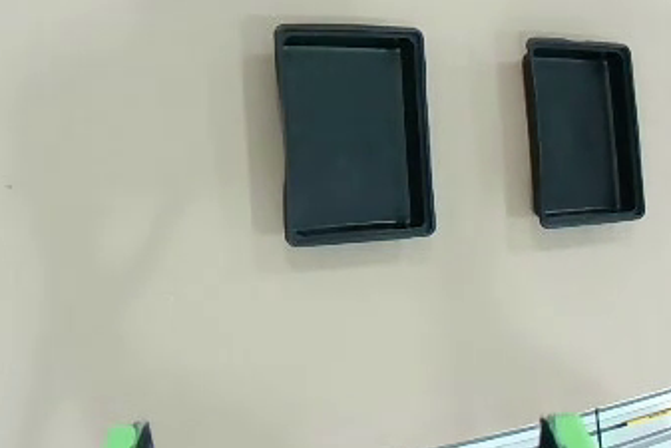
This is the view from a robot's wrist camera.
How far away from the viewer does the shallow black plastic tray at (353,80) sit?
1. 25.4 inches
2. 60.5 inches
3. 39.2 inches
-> 1
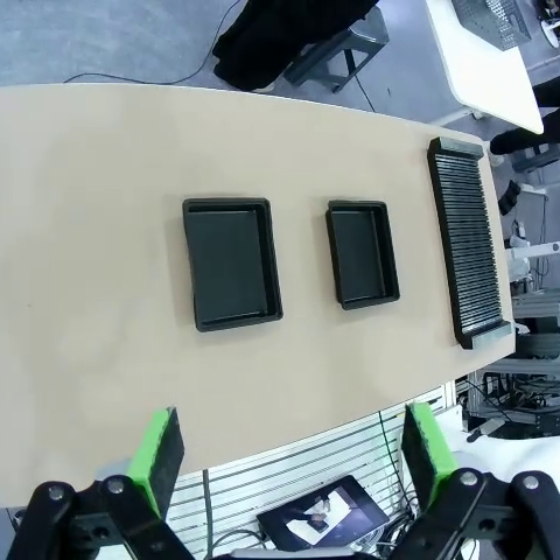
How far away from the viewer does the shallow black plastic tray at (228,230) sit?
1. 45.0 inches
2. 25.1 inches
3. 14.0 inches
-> 2
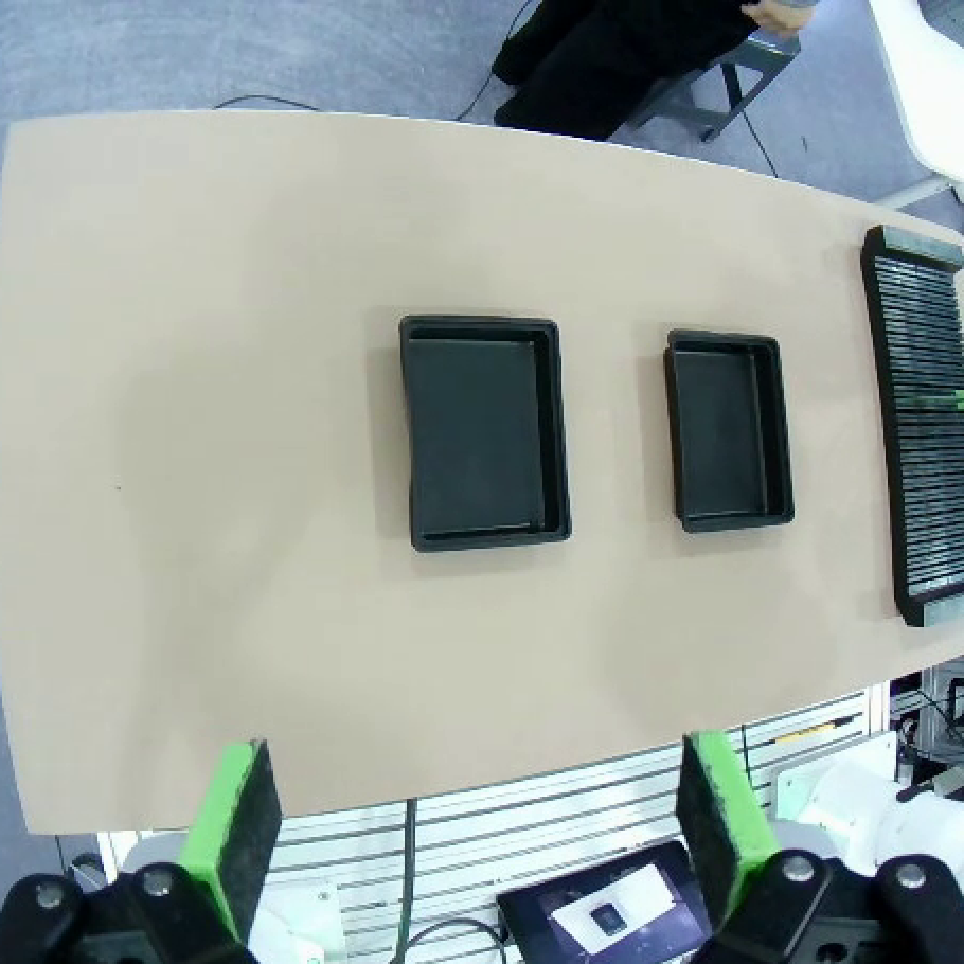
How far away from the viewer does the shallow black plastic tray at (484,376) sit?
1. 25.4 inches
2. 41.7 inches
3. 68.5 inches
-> 1
